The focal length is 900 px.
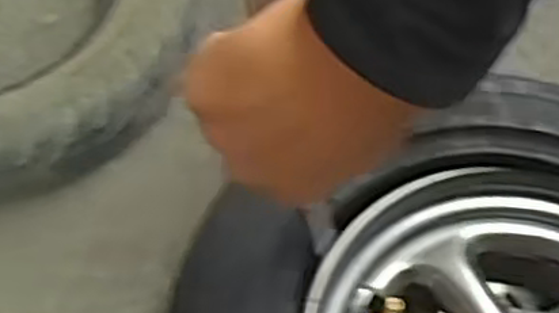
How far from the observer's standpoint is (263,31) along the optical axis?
0.324m

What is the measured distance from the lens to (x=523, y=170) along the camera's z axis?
22.32 inches

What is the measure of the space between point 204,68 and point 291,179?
60 millimetres

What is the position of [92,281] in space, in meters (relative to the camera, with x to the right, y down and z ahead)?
(-0.131, 0.088, 0.629)

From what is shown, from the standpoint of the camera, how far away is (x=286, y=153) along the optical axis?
0.350m

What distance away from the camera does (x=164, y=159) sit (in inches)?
27.18

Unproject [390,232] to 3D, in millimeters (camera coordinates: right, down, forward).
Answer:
(69, 47, 561)

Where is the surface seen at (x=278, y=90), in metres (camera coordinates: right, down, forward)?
(0.000, -0.024, 0.326)

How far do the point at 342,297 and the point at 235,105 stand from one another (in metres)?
0.223

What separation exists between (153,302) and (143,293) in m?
0.011

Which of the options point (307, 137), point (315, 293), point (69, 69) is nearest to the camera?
point (307, 137)

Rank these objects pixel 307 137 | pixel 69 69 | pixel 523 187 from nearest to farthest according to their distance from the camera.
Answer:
pixel 307 137, pixel 523 187, pixel 69 69

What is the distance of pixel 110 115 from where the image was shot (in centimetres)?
64.7

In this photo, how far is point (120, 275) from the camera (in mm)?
631

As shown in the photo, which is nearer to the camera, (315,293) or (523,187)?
(315,293)

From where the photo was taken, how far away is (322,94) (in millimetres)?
327

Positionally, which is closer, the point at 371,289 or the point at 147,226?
the point at 371,289

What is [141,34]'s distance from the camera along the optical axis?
0.669m

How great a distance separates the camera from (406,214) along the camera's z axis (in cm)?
56.8

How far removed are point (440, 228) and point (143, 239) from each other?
21.3 centimetres

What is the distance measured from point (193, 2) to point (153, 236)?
0.198 meters

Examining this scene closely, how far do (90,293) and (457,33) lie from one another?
41.7 centimetres

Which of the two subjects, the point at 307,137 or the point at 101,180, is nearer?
the point at 307,137
